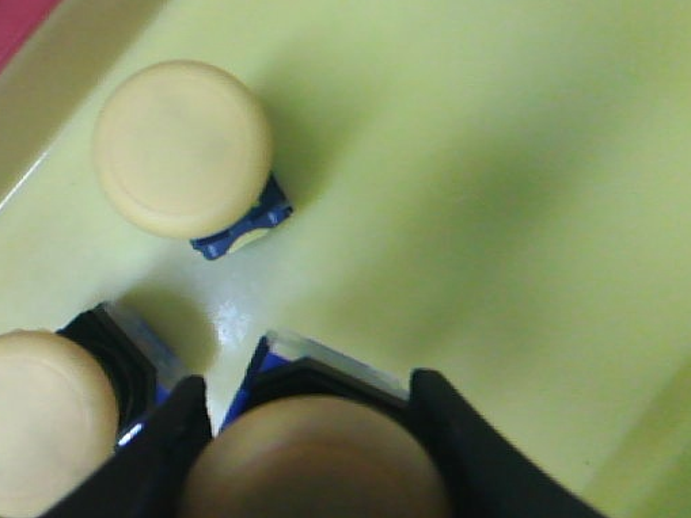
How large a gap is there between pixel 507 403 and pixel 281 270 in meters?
0.08

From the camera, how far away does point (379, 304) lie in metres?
0.22

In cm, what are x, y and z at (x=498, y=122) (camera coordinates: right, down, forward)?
(5.0, -4.4, 22.0)

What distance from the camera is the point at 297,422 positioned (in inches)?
3.55

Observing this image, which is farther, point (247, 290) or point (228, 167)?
point (247, 290)

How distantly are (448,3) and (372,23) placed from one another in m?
0.03

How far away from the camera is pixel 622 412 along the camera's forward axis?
21.7 cm

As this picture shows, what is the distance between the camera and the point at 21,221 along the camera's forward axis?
0.21 m

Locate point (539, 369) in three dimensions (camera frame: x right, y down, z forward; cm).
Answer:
(6.1, 3.5, 21.7)

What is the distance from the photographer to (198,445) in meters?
0.10

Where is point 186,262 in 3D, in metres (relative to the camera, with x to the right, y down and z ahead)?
(-0.052, 0.001, 0.215)

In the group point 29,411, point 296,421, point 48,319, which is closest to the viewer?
point 296,421

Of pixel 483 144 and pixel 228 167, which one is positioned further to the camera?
pixel 483 144

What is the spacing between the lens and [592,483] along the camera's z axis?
0.708 ft

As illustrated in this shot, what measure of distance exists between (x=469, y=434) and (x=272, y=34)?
0.543 feet

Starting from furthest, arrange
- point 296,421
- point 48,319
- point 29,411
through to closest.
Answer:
1. point 48,319
2. point 29,411
3. point 296,421

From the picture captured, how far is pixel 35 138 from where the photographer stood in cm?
21.0

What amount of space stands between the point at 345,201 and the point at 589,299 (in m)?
0.08

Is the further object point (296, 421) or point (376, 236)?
point (376, 236)

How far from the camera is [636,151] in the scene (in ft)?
0.72

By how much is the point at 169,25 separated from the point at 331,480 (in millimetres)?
178

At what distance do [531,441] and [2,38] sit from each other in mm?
199

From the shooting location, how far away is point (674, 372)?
0.22m
